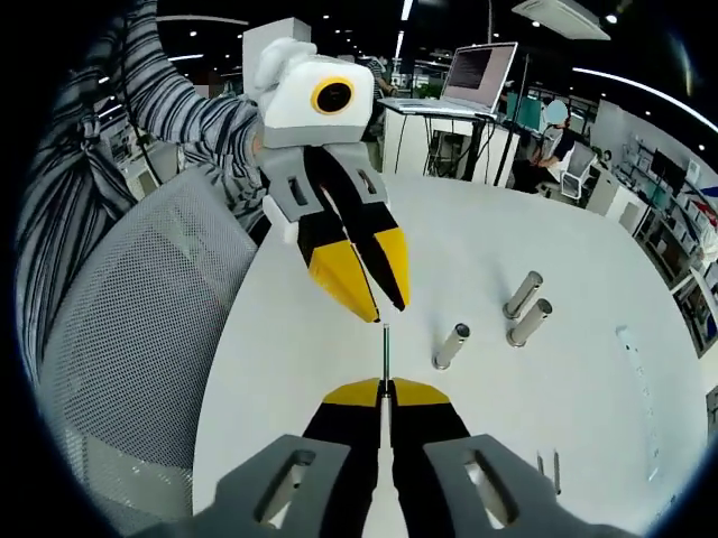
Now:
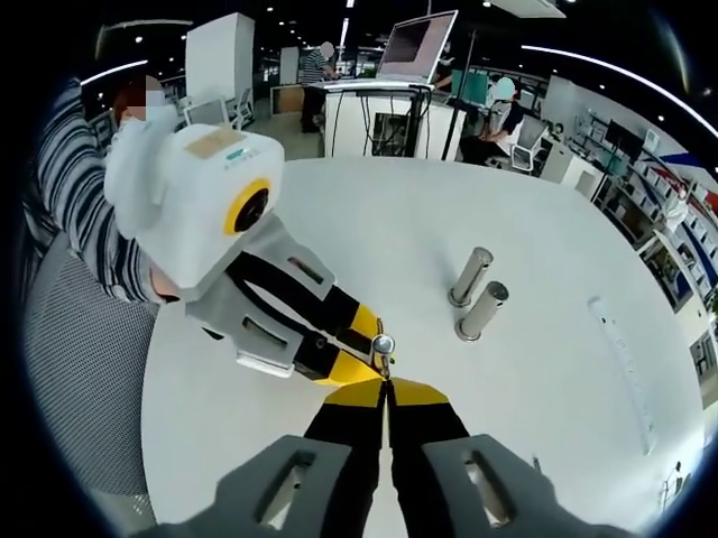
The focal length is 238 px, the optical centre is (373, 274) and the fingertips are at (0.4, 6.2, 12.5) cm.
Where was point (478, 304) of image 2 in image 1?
[527, 317]
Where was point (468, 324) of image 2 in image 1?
[517, 333]
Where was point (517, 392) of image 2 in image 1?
[548, 395]
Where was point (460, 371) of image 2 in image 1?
[507, 371]
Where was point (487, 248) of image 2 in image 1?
[539, 272]
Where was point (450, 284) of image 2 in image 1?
[505, 300]
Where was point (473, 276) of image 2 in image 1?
[526, 294]
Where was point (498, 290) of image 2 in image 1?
[545, 306]
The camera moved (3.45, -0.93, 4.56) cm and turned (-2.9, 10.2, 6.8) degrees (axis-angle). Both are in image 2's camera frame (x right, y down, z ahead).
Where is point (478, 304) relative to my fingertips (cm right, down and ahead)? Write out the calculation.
In image 1: (527, 317)
Lens distortion: too large to triangulate
Depth by eye ≈ 17.6 cm
Right of the camera ≈ 8.5 cm
Down from the camera ≈ 2.4 cm
From the fingertips = (right, down, depth) - fingertips = (8.5, 2.4, 17.6) - (0.4, 6.2, 12.5) = (8.1, -3.8, 5.1) cm
Between the fingers? no
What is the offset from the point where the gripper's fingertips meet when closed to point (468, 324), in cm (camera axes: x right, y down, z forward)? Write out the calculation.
In image 1: (517, 333)
Lens distortion: too large to triangulate
Depth by eye ≈ 19.2 cm
Right of the camera ≈ 8.3 cm
Down from the camera ≈ 4.3 cm
From the fingertips = (right, down, depth) - fingertips = (8.3, 4.3, 19.2) - (0.4, 6.2, 12.5) = (7.9, -1.9, 6.7) cm
Between the fingers? no
